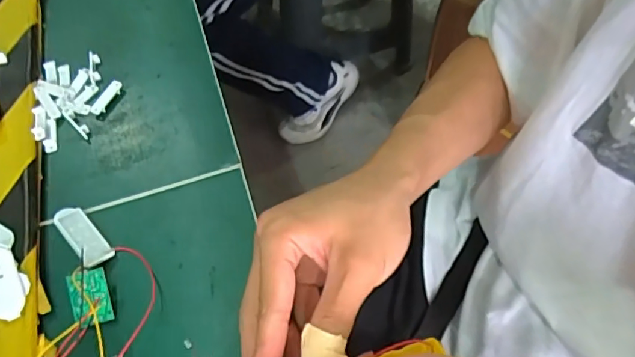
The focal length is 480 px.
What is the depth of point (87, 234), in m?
0.350
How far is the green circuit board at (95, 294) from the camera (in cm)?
32.2
